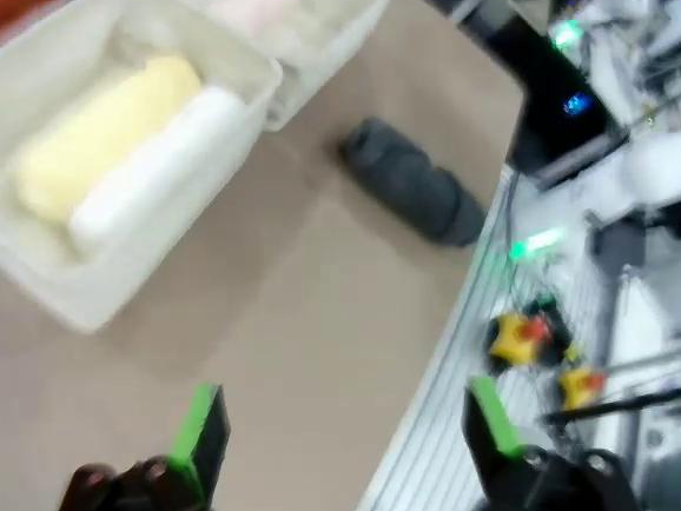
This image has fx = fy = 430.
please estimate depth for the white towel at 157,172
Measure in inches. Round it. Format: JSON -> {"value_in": 13}
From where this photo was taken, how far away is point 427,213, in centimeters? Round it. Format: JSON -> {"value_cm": 52}
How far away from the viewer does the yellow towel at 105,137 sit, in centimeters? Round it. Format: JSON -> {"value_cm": 34}
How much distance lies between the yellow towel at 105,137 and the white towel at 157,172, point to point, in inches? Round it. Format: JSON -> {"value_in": 3}
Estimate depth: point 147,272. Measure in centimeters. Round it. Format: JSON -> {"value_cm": 38}
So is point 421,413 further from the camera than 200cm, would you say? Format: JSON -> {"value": false}
